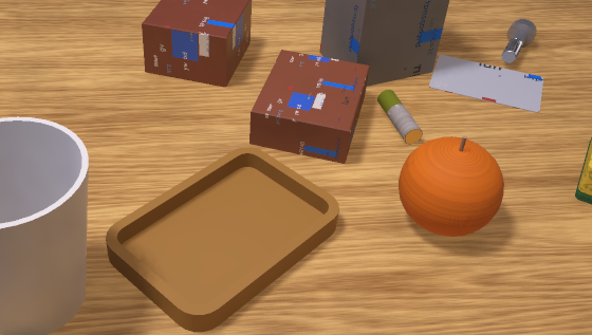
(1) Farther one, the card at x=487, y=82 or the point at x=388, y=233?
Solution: the card at x=487, y=82
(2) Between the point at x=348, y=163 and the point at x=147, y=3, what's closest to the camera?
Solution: the point at x=348, y=163
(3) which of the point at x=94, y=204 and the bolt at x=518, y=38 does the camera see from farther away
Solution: the bolt at x=518, y=38
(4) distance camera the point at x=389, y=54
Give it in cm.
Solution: 55.4 cm
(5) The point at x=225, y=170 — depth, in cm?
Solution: 46.3 cm
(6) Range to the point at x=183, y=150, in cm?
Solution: 48.9 cm
